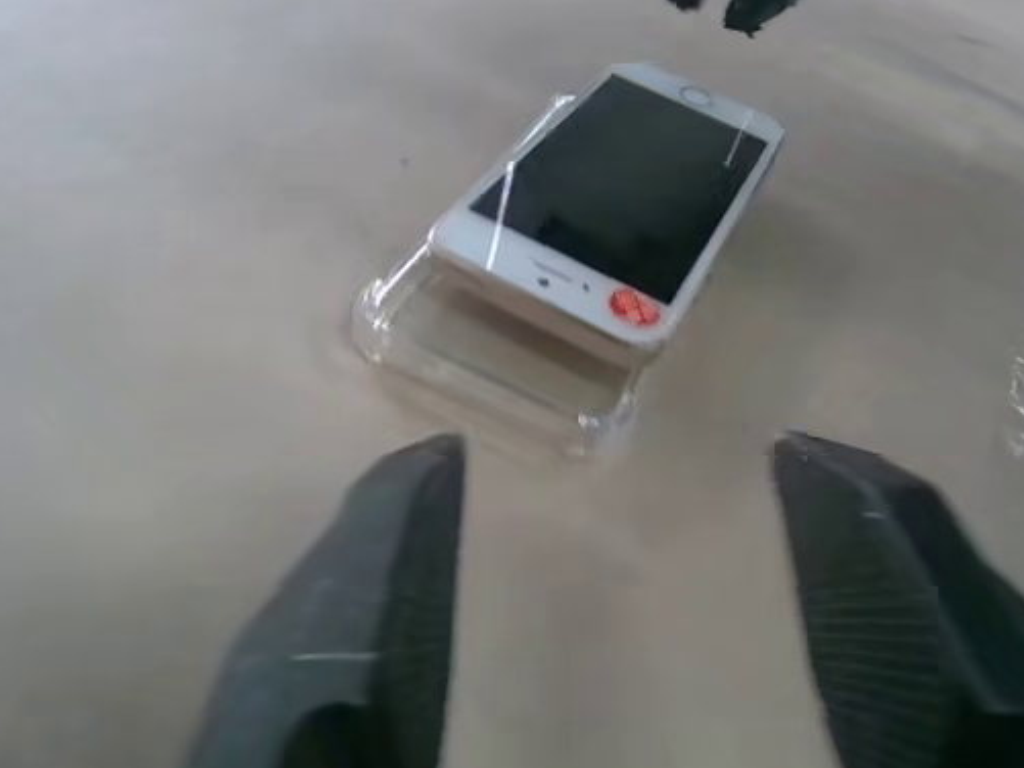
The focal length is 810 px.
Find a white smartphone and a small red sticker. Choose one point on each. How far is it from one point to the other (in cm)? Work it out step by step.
White smartphone: at (593, 233), depth ≈ 18.1 cm
Small red sticker: at (630, 305), depth ≈ 16.8 cm
Gap in the image plane ≈ 1.9 cm
Depth gap = 18.1 - 16.8 = 1.3 cm
Straight-line distance = sqrt(gap in the image plane^2 + depth gap^2) = sqrt(1.9^2 + 1.3^2) = 2.3 cm
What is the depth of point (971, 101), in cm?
33.9
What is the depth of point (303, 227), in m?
0.177
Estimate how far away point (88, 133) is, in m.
0.176
